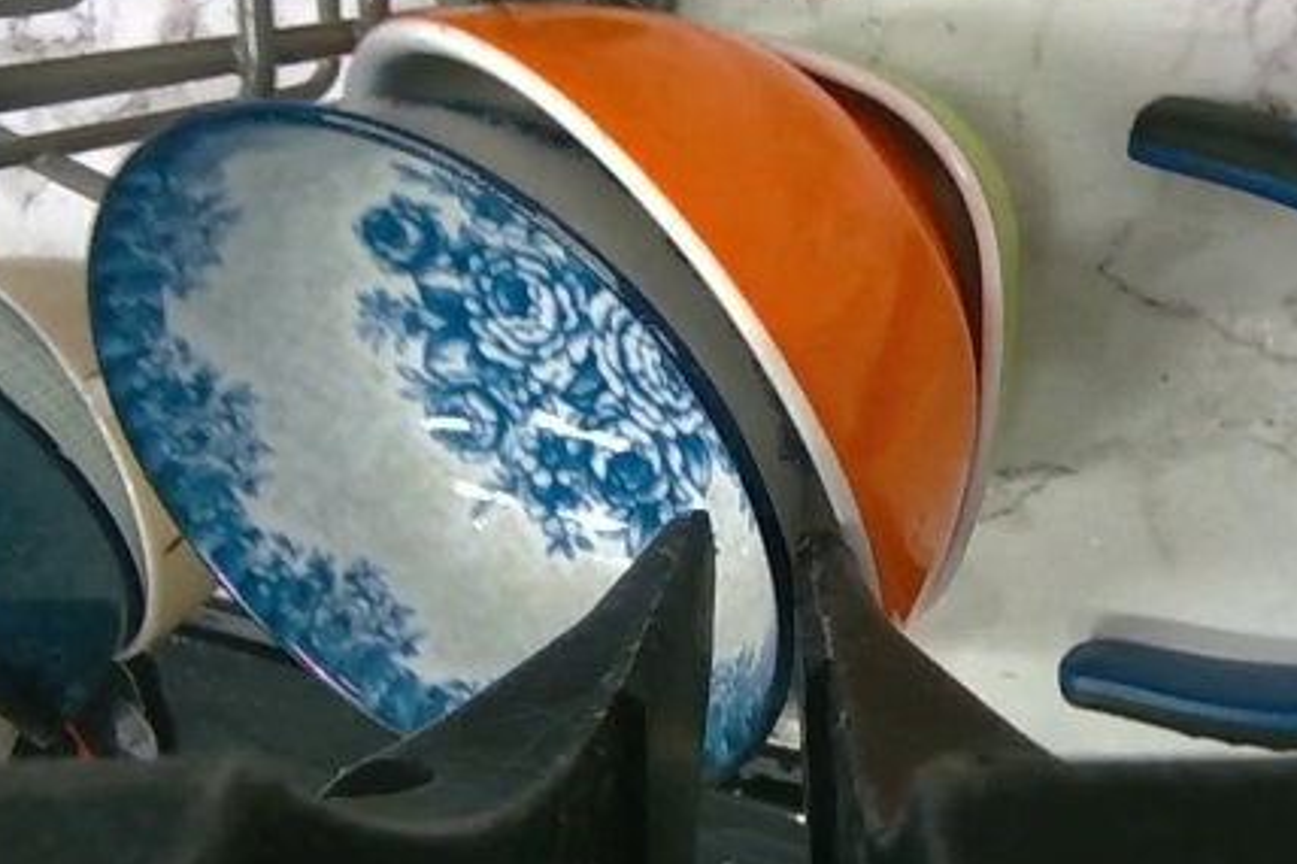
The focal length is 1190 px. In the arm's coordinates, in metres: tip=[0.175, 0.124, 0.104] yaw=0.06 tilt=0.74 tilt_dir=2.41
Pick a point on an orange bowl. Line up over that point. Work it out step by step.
Orange bowl: pixel (792, 210)
Spot straight below the gripper: (1036, 350)
Error right in the image: about 0.002 m
Error up in the image: about 0.042 m
Image right, in the arm's axes = (cos(yaw), sin(yaw)) = (cos(0.06), sin(0.06)) = (0.998, 0.060)
Image up, in the arm's axes = (-sin(yaw), cos(yaw)) = (-0.060, 0.998)
Move = error right * image right + error up * image up = 0.002 * (0.998, 0.060) + 0.042 * (-0.060, 0.998) = (-0.001, 0.042) m
Goal = tip + move = (0.175, 0.124) + (-0.001, 0.042) = (0.174, 0.166) m
Distance to move = sqrt((-0.001)^2 + 0.042^2) = 0.042 m
Lined up before the move (within 0.02 m)? 0.042 >= 0.02, so no
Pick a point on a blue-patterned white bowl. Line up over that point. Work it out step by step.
Blue-patterned white bowl: pixel (407, 413)
Spot straight below the gripper: (1036, 350)
Error right in the image: about -0.080 m
Error up in the image: about -0.002 m
Image right, in the arm's axes = (cos(yaw), sin(yaw)) = (cos(0.06), sin(0.06)) = (0.998, 0.060)
Image up, in the arm's axes = (-sin(yaw), cos(yaw)) = (-0.060, 0.998)
Move = error right * image right + error up * image up = -0.080 * (0.998, 0.060) + (-0.002) * (-0.060, 0.998) = (-0.080, -0.007) m
Goal = tip + move = (0.175, 0.124) + (-0.080, -0.007) = (0.095, 0.117) m
Distance to move = sqrt((-0.080)^2 + (-0.007)^2) = 0.080 m
Lined up before the move (within 0.02 m)? 0.080 >= 0.02, so no
